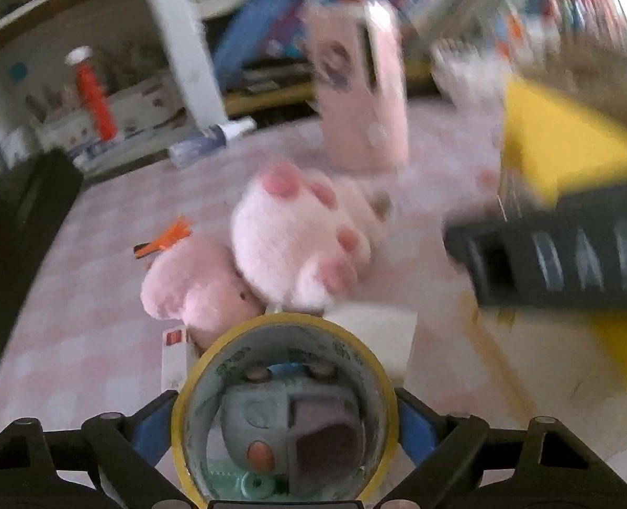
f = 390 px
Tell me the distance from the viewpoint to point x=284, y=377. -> 5.9 in.
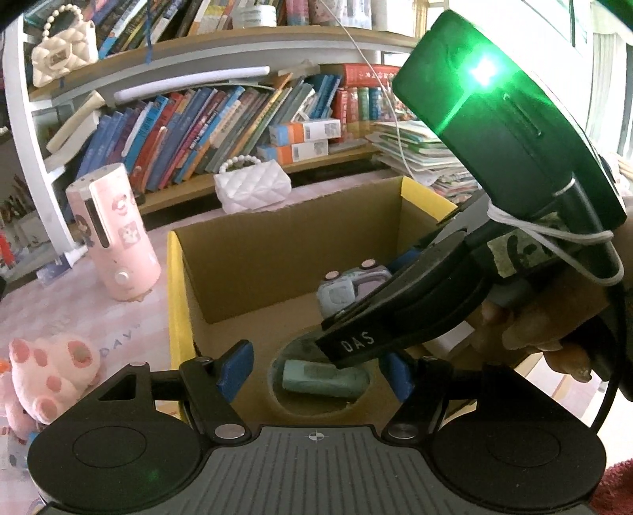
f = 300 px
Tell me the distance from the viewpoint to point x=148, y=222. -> 19.6 in.
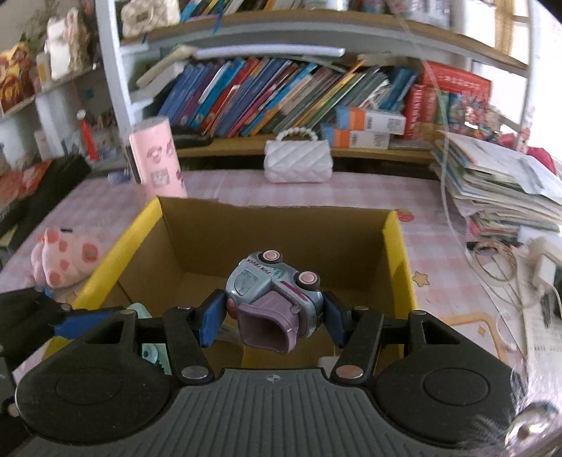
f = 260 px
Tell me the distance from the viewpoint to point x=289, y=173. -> 18.3 in.
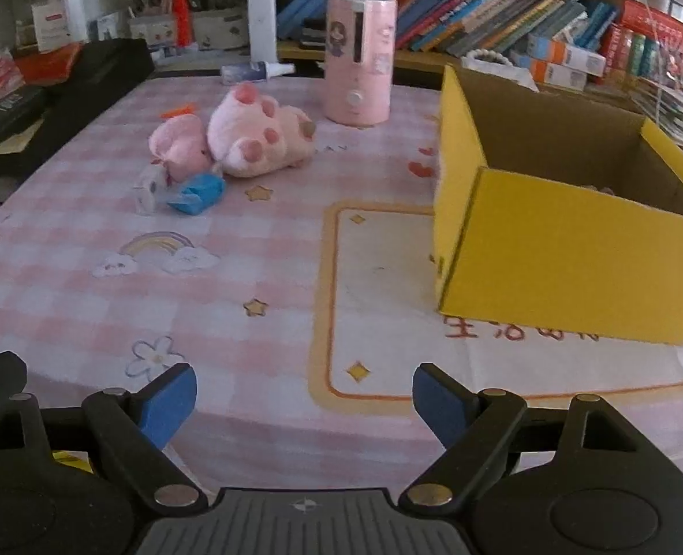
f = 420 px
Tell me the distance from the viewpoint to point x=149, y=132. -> 19.2 in.
